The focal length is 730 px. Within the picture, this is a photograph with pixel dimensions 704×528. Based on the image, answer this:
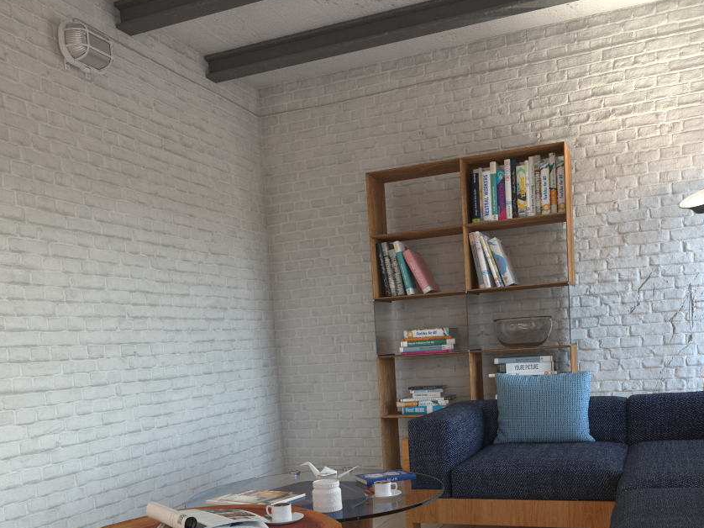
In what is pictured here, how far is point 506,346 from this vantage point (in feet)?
16.1

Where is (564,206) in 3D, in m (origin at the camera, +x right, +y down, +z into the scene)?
(1.34, -0.35, 4.80)

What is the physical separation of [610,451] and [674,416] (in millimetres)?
489

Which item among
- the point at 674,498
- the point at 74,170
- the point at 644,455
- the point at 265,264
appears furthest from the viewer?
the point at 265,264

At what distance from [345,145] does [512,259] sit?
153cm

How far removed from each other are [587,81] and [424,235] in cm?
143

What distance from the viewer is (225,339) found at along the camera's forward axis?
17.0 ft

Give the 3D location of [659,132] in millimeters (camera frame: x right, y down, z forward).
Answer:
(1965, -818, 4927)

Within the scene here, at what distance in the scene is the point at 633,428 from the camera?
3.86 m

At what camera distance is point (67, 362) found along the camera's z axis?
12.4 ft

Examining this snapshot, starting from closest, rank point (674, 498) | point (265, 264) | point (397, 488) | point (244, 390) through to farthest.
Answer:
point (674, 498)
point (397, 488)
point (244, 390)
point (265, 264)

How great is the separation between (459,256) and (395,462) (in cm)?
156

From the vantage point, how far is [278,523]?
2251 mm

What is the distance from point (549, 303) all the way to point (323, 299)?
5.63 ft

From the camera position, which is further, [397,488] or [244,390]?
[244,390]

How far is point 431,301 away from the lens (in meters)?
5.41

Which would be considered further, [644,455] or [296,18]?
[296,18]

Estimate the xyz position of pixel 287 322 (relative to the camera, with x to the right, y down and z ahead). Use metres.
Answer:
(-0.51, 0.46, 5.85)

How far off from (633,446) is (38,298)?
10.3ft

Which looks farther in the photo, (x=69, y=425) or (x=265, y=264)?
(x=265, y=264)

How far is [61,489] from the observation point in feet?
11.8

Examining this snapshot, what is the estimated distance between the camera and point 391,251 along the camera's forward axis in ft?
17.1

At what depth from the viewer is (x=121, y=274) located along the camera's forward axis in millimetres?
4282
